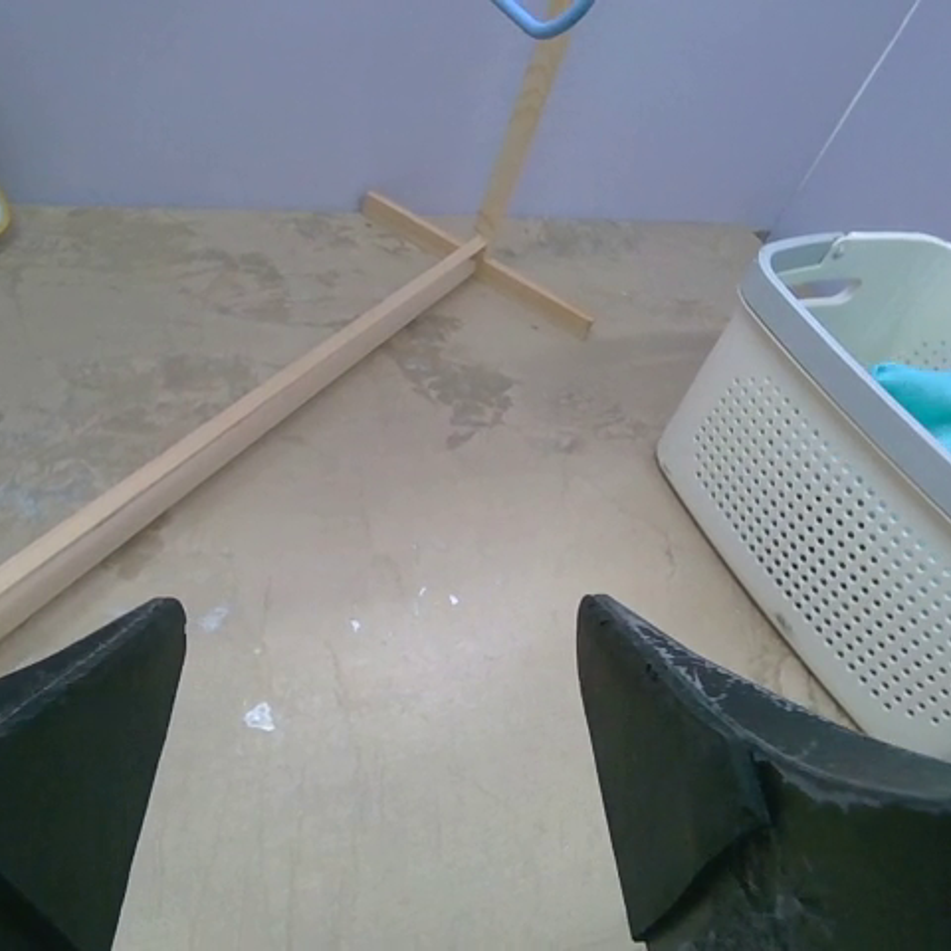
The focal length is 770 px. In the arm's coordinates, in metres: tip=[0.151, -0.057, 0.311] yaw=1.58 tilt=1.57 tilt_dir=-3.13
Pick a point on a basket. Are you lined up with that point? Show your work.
Basket: pixel (894, 573)
Where the gripper would land if it went straight down: (253, 949)
Offset right in the image ≈ 0.351 m
Offset up in the image ≈ 0.191 m
Image right, in the arm's axes = (cos(yaw), sin(yaw)) = (cos(1.58), sin(1.58)) = (-0.009, 1.000)
Image up, in the arm's axes = (-sin(yaw), cos(yaw)) = (-1.000, -0.009)
Move = offset right * image right + offset up * image up = 0.351 * (-0.009, 1.000) + 0.191 * (-1.000, -0.009) = (-0.194, 0.349) m
Goal = tip + move = (0.151, -0.057) + (-0.194, 0.349) = (-0.043, 0.292) m
Length of the move = sqrt((-0.194)^2 + 0.349^2) = 0.399 m
Lined up (within 0.02 m)? 0.399 >= 0.02, so no
